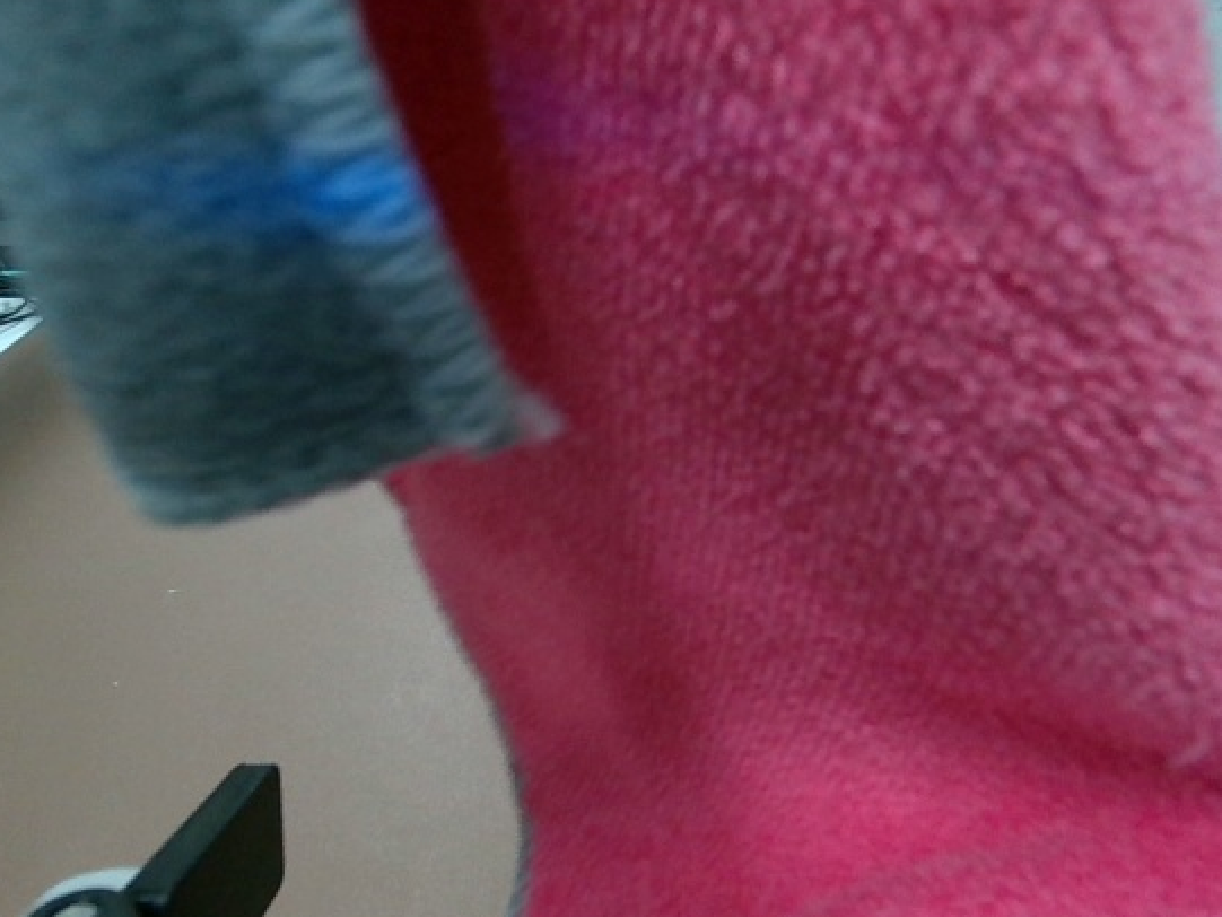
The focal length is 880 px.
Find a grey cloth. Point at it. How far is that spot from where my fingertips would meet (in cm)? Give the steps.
Where the fingertips would meet: at (539, 785), depth ~ 16.4 cm
Grey cloth: at (242, 276), depth ~ 7.3 cm
Ahead = object depth - fingertip depth = 7.3 - 16.4 = -9.1 cm
Right of the fingertips ~ -1.9 cm
Down from the fingertips ~ -7.7 cm
Distance = sqrt(ahead**2 + right**2 + down**2) = sqrt((-9.1)**2 + (-1.9)**2 + (-7.7)**2) = 12.1 cm
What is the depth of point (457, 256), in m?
0.090
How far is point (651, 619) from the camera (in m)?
0.101
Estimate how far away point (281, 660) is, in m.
0.421
